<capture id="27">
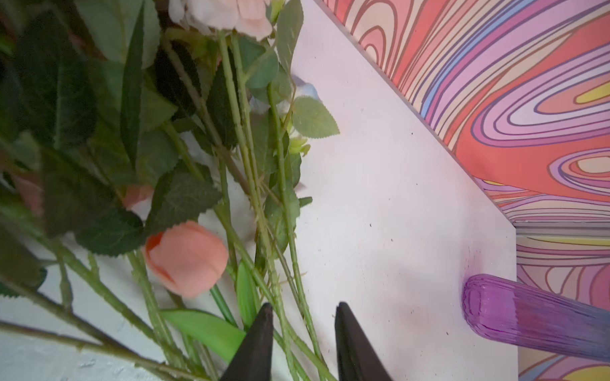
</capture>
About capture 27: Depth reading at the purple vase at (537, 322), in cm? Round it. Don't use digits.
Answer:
thirty-five centimetres
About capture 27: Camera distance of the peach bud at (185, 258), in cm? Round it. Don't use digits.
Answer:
eleven centimetres
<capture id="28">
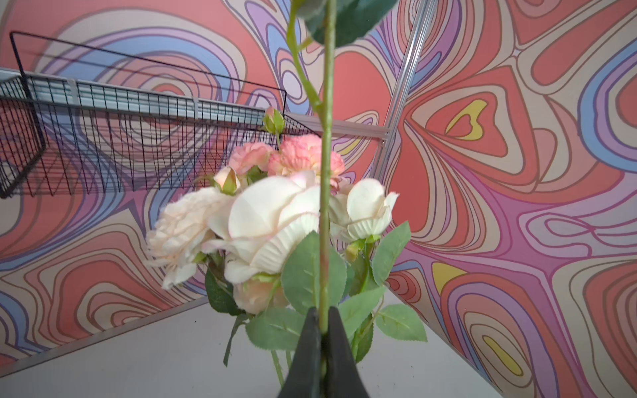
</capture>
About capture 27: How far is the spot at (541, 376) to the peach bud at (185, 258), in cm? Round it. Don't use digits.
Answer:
eighty-eight centimetres
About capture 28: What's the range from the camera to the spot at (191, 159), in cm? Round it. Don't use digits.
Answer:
forty-seven centimetres
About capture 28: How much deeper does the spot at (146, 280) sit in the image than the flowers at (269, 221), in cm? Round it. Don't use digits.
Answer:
thirty-eight centimetres
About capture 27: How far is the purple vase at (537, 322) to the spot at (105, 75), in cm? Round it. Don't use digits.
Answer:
fifty-seven centimetres
